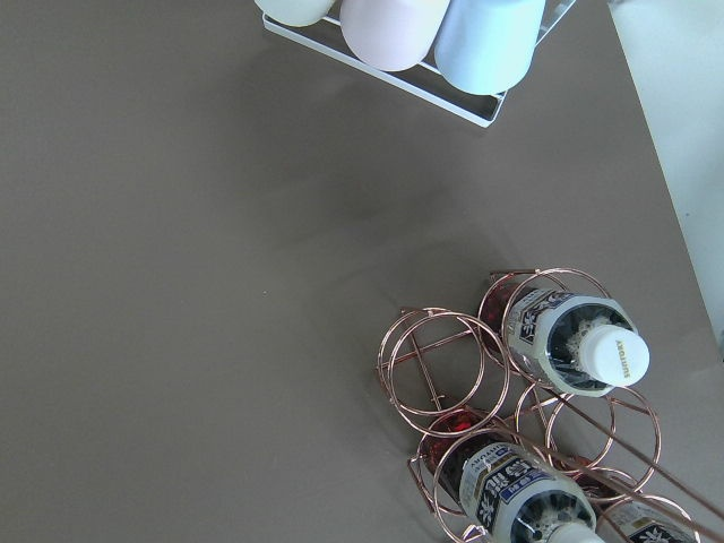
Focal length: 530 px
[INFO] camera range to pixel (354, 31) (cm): 39
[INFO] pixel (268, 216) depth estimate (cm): 47
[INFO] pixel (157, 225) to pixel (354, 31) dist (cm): 24
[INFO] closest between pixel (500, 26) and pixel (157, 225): pixel (500, 26)
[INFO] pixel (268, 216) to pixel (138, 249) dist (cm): 12
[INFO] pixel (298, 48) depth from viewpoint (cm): 48
